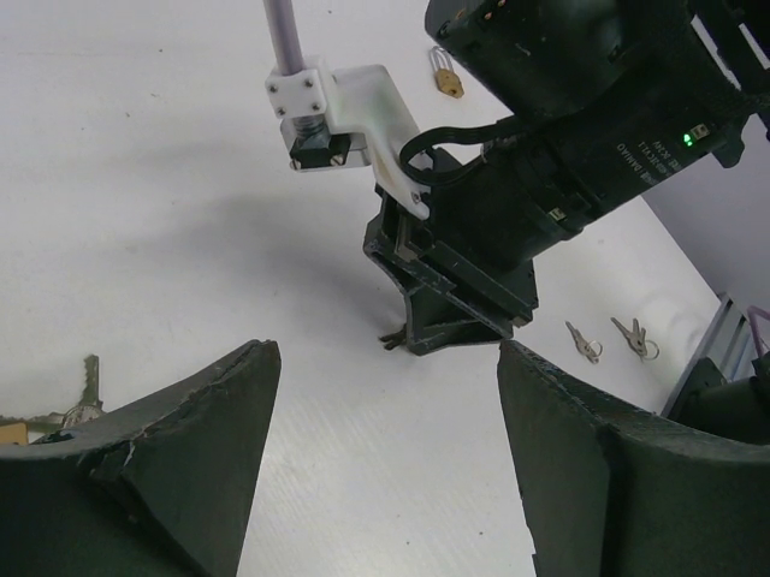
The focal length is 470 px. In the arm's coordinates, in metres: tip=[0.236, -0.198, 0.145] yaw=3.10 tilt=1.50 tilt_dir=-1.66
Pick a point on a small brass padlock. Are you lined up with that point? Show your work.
Small brass padlock: pixel (448, 81)
Spot straight below the gripper: (257, 449)
Offset right in the picture ≈ 0.134 m
Offset up in the picture ≈ 0.414 m
Picture right, in the arm's axes = (cos(yaw), sin(yaw)) = (cos(3.10), sin(3.10)) = (-0.999, 0.042)
Picture up, in the arm's axes = (-sin(yaw), cos(yaw)) = (-0.042, -0.999)
Move = offset right · picture right + offset up · picture up = 0.134 · (-0.999, 0.042) + 0.414 · (-0.042, -0.999) = (-0.151, -0.408) m
Target = tip + move = (0.236, -0.198) + (-0.151, -0.408) = (0.085, -0.606) m
Length of the move = √((-0.151)² + (-0.408)²) = 0.435 m
Lined up (within 0.02 m)? 0.435 ≥ 0.02, so no
